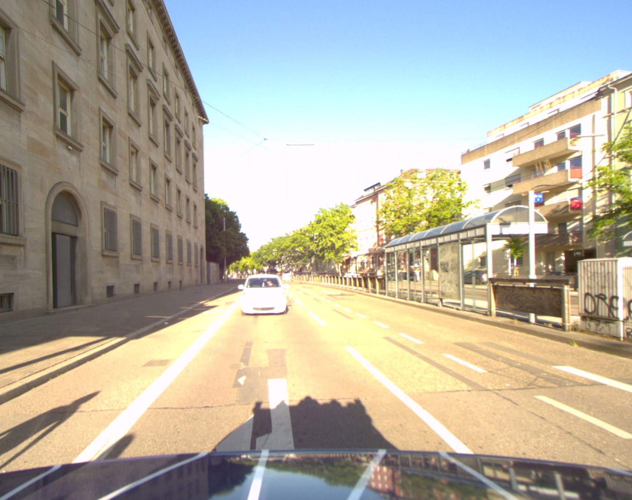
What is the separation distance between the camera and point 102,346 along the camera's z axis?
7.11 metres

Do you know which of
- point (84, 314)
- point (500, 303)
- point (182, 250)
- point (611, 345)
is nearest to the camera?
point (611, 345)

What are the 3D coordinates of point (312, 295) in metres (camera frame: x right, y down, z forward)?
(-0.48, 3.04, 22.97)

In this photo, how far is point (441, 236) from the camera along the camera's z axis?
13.0 m

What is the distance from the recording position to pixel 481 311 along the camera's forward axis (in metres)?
12.8

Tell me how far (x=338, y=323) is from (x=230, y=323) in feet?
11.6

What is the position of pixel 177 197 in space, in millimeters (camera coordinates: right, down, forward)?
(-11652, -4306, 27534)

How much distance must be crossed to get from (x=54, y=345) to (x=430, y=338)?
866 centimetres

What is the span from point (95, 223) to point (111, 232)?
1467 mm

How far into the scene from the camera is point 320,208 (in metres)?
67.9

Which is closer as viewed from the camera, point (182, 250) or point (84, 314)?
point (84, 314)

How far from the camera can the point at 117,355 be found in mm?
6880

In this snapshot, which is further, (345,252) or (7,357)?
(345,252)

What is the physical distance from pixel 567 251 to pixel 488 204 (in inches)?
352

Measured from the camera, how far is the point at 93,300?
522 inches

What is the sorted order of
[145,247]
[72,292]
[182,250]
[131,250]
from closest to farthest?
[72,292] < [131,250] < [145,247] < [182,250]

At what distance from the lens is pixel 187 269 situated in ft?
99.6

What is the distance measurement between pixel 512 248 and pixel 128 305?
3315 cm

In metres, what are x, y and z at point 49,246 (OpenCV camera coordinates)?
(-9.12, -0.16, 10.61)

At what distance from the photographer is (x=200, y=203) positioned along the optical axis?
37256 mm

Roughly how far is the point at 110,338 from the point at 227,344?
3.07 meters

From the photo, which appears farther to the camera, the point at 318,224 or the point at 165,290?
the point at 318,224

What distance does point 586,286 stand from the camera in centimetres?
749
